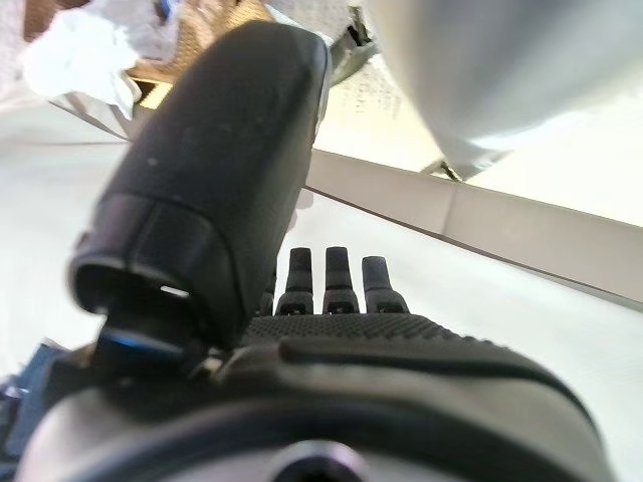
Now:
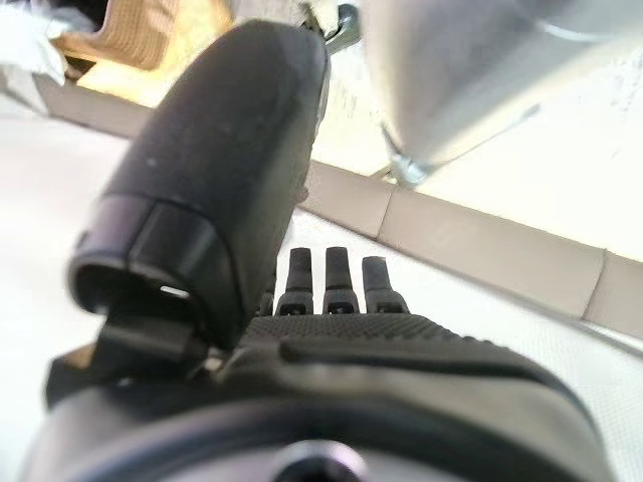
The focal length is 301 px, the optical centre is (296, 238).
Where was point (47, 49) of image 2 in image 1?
[109, 69]
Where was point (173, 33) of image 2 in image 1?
hidden
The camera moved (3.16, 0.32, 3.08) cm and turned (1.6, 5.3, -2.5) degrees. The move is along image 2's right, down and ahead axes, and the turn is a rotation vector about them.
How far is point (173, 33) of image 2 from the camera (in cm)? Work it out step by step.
In image 1: hidden, so can't triangulate
Depth ~ 56.3 cm
